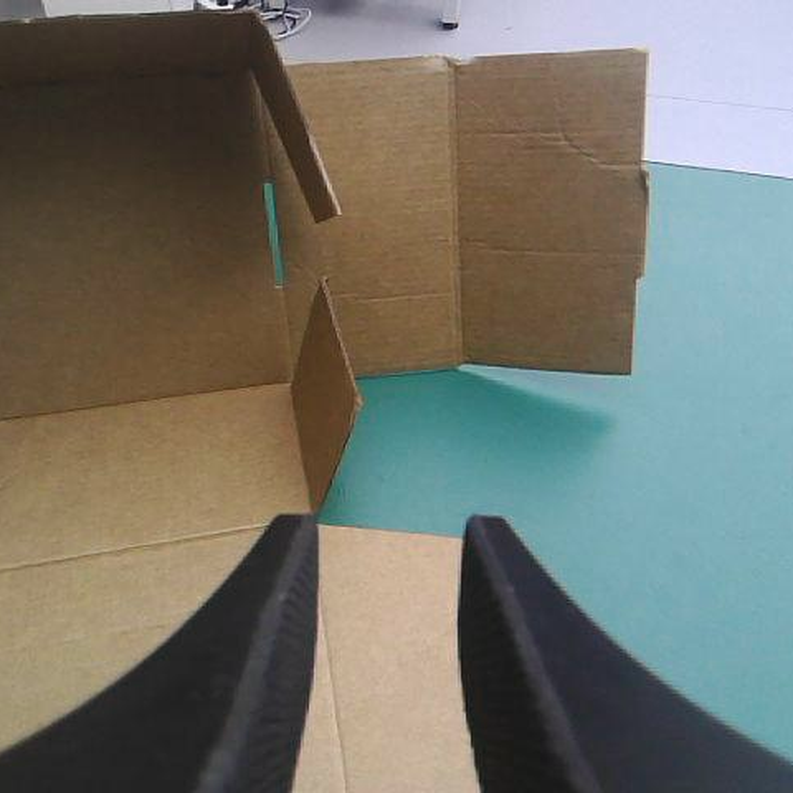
how far forward must the claw go to be level with the flat board at <70, 498>
Reply in plain English. 11 inches along the approach axis.
Figure out whether the flat board at <70, 498> lies left or right of the hand. Reply in plain English. That's left.
